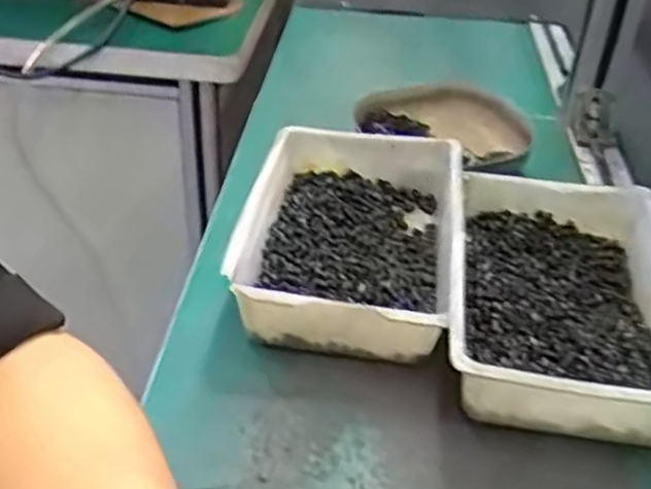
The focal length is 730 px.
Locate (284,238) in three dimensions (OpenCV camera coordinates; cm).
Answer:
(-2.7, -0.4, 49.4)

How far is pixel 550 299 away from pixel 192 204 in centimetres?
52.6

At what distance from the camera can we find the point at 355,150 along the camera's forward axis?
559 mm

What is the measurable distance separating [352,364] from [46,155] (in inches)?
20.82

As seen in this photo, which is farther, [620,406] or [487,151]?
[487,151]

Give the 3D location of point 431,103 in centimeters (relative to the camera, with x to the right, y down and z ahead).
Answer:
(9.8, -13.0, 67.0)

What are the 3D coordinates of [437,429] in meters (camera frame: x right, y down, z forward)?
(0.062, 0.103, 0.404)

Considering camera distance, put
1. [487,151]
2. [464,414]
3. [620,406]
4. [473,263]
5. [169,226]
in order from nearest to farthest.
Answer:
[620,406] < [464,414] < [473,263] < [487,151] < [169,226]

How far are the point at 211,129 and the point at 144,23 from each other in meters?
0.137

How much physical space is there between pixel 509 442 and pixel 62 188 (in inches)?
24.19

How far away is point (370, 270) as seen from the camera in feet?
1.565

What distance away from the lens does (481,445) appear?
0.393 m

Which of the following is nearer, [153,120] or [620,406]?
[620,406]

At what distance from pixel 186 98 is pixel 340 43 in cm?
20.8

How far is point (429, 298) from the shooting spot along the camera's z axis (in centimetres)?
46.1

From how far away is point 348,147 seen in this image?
56.0 cm

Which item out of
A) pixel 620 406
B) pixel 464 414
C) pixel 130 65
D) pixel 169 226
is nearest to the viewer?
pixel 620 406

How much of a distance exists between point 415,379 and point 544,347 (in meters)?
0.077

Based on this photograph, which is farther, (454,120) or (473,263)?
(454,120)

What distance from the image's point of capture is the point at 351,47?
89.4 cm

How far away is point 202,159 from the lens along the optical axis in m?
0.867

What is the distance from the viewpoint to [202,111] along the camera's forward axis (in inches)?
33.12

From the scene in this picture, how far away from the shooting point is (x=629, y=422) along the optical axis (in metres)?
0.371
